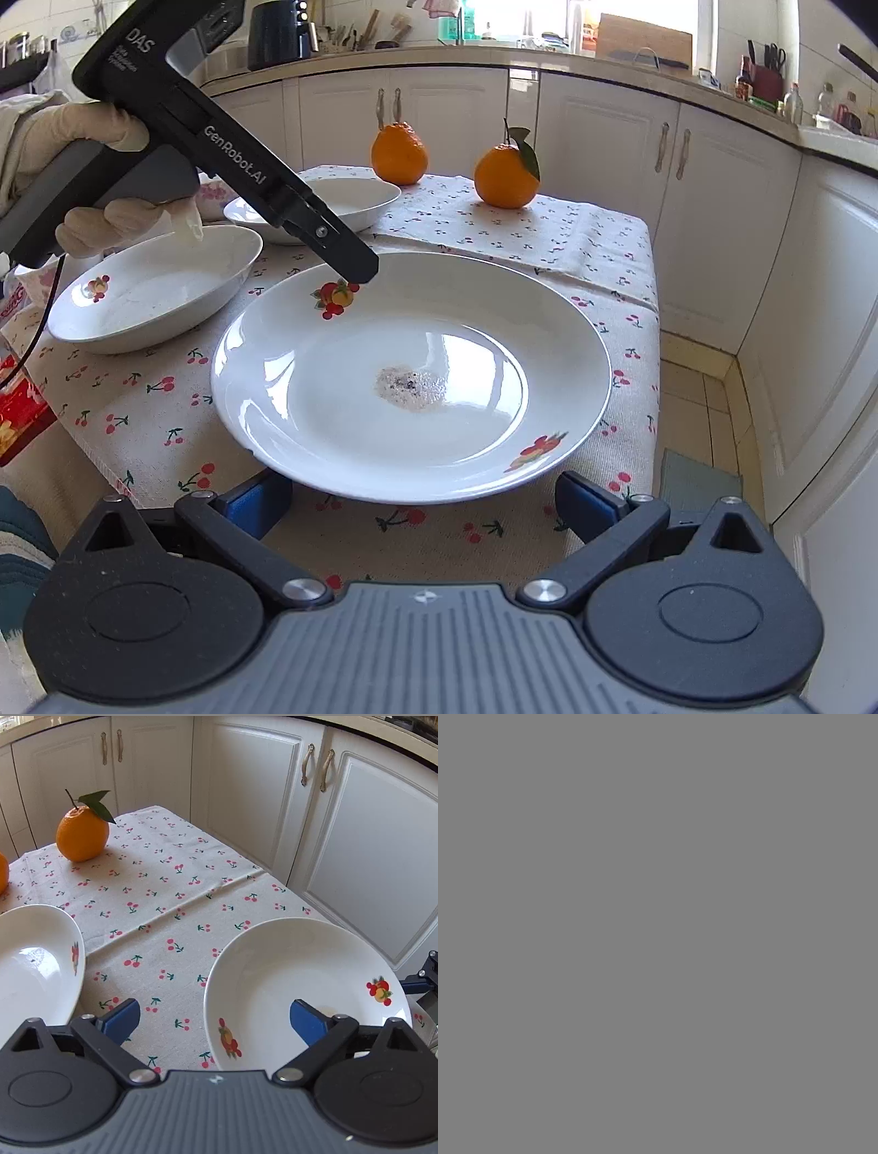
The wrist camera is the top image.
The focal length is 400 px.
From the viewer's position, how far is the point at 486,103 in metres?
0.962

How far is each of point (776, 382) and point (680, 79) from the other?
2.555ft

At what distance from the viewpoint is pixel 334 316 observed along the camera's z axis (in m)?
0.238

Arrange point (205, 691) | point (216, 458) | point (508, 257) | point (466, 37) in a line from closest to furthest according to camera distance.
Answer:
point (205, 691) → point (216, 458) → point (508, 257) → point (466, 37)

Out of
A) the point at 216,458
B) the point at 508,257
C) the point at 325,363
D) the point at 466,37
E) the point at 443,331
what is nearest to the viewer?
the point at 216,458

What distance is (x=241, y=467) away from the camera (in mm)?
161

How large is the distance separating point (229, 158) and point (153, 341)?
138mm

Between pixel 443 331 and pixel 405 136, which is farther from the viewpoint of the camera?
pixel 405 136

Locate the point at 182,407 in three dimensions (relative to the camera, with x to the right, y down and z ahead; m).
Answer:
(-0.127, 0.016, 0.187)

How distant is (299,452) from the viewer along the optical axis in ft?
0.492

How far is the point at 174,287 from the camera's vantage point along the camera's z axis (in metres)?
0.284

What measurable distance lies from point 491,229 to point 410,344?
0.784 feet

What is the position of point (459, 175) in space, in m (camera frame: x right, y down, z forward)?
(0.106, -0.613, 1.131)

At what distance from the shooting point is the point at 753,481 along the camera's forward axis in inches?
27.77

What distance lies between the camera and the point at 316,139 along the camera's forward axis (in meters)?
1.252

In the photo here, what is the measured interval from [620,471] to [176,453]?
0.666 ft

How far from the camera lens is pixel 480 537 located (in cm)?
14.2

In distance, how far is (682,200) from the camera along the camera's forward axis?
0.868m

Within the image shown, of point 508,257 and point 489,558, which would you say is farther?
point 508,257

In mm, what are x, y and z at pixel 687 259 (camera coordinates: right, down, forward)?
(745, -334, 953)

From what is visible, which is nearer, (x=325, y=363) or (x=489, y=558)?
(x=489, y=558)

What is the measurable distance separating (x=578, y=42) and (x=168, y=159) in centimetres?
157.1

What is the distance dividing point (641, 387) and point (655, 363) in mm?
38
